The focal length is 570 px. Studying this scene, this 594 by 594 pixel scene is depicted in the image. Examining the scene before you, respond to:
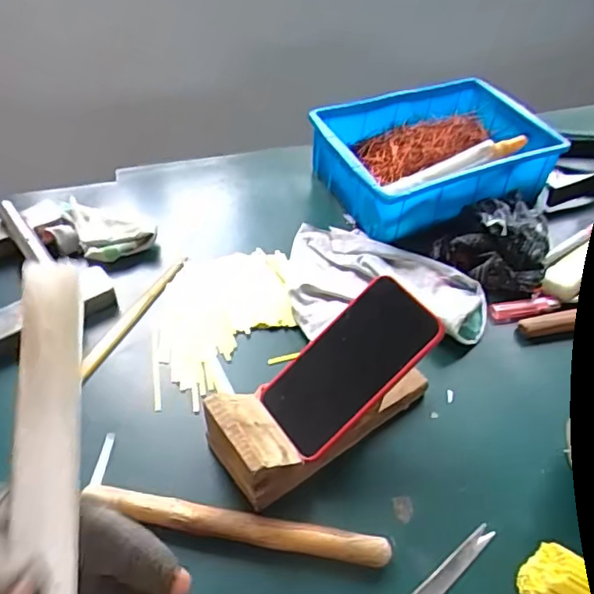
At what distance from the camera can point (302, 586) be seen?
438mm

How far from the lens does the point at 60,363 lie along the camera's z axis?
0.210m

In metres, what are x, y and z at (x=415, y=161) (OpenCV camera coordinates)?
(0.160, -0.183, 0.771)

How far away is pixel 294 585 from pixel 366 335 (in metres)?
0.207

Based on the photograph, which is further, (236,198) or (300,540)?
(236,198)

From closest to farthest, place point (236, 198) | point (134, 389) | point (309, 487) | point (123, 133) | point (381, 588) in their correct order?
point (381, 588)
point (309, 487)
point (134, 389)
point (236, 198)
point (123, 133)

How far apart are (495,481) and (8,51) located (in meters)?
1.446

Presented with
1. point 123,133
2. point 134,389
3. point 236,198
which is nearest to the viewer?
point 134,389

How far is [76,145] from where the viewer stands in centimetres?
156.1

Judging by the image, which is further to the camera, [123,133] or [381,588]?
[123,133]

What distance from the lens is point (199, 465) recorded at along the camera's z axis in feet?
1.643

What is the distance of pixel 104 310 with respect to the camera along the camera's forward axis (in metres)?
0.628

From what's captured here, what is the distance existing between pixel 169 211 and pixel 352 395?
1.283 ft

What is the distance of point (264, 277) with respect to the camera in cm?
65.3

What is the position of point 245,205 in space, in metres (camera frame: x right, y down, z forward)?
(-0.066, -0.118, 0.736)

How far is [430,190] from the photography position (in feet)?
2.238

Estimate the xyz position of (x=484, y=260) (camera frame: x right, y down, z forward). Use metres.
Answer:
(0.218, -0.042, 0.666)

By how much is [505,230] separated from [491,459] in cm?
27.3

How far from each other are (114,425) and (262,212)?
330 mm

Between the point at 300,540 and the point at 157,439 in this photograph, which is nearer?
the point at 300,540

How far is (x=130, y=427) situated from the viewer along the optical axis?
519 millimetres

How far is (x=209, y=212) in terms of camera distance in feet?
2.395

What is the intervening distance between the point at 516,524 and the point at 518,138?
0.482 meters
